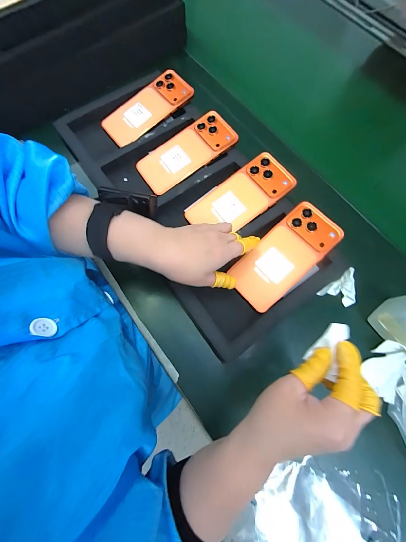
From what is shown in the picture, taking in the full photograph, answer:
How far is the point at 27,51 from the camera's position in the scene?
1.209 feet

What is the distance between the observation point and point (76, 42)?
0.391 metres

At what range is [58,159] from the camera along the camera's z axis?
0.222 metres

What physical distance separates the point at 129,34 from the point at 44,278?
488mm

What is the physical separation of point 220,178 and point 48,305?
0.290 meters

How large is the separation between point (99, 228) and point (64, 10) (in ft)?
1.314

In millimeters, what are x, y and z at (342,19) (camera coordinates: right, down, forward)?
(347, -625, 574)

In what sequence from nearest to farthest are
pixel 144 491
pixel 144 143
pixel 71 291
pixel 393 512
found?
pixel 144 491, pixel 71 291, pixel 393 512, pixel 144 143

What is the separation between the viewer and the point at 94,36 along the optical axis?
15.71 inches

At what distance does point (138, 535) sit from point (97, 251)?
8.96 inches

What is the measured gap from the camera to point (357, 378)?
18.1 centimetres

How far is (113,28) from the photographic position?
1.334 ft

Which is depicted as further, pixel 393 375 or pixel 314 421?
pixel 393 375

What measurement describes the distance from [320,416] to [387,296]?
24.8cm

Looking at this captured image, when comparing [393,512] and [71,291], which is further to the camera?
[393,512]

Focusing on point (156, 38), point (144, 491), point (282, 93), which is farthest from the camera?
point (282, 93)

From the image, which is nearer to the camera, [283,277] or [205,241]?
[205,241]

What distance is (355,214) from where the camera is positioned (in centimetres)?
38.7

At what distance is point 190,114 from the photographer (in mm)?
407

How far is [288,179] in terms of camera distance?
1.129 ft

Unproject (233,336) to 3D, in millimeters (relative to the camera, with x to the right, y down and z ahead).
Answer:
(39, 84, 297)

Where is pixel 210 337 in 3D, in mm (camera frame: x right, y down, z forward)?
(9, 86, 299)

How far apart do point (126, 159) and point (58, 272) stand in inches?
9.52
